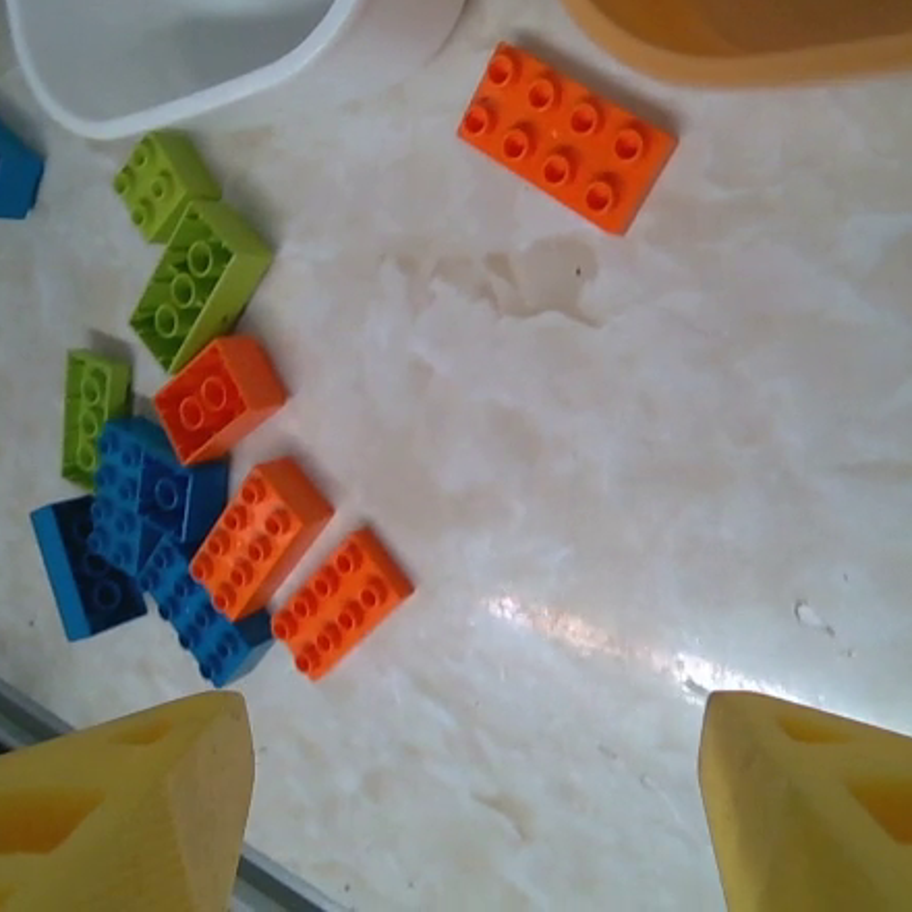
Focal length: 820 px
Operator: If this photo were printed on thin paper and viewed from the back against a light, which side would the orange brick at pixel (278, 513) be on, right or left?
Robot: right
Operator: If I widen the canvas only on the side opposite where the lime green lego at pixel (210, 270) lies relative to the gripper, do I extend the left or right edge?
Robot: right
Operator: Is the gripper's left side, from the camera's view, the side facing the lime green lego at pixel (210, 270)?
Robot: yes
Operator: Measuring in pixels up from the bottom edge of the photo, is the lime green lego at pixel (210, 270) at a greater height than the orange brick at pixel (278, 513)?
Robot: yes
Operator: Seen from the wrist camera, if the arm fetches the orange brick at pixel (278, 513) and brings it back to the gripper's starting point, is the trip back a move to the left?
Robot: no
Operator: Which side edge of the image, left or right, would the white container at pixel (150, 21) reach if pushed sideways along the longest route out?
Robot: right
